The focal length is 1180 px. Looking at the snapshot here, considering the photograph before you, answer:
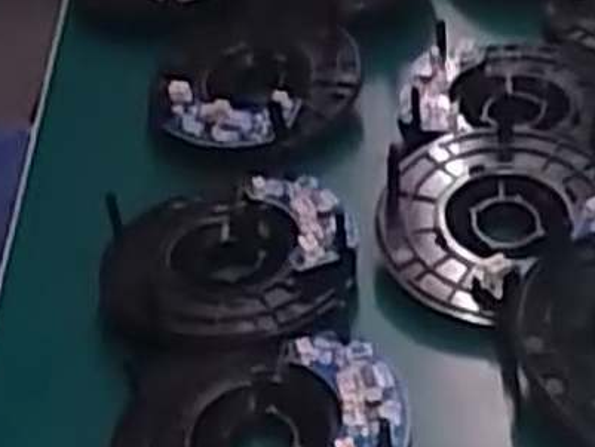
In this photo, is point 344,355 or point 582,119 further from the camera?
point 582,119

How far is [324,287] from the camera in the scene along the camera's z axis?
454 mm

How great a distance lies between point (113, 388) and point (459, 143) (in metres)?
0.181

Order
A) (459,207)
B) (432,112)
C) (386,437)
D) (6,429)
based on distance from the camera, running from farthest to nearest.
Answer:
(432,112) > (459,207) > (6,429) > (386,437)

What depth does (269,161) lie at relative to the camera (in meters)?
0.523

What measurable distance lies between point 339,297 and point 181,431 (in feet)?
0.274

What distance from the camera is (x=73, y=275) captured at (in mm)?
483

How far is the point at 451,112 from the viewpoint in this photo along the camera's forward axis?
0.527m

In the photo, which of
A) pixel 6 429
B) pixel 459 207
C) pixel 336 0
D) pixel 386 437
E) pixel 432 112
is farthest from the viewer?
pixel 336 0

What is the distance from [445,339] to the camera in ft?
1.493

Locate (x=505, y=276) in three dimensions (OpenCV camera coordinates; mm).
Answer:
(76, 20, 432)

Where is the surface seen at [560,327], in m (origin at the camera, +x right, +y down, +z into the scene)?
(0.092, 0.036, 0.412)

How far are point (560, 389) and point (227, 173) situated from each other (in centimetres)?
19.4

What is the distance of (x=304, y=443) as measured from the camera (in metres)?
0.410

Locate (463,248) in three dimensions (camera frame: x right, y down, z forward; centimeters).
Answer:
(6.5, 1.0, 46.4)

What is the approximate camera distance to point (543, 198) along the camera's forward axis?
47.9 cm

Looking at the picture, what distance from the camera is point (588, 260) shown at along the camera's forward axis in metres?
0.440

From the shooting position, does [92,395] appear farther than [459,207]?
No

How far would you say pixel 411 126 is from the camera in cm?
51.3

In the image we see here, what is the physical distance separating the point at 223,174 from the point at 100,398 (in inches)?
5.19

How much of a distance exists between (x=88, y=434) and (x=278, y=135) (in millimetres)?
168

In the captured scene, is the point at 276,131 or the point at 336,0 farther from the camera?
the point at 336,0

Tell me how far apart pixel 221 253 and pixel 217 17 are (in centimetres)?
17.1
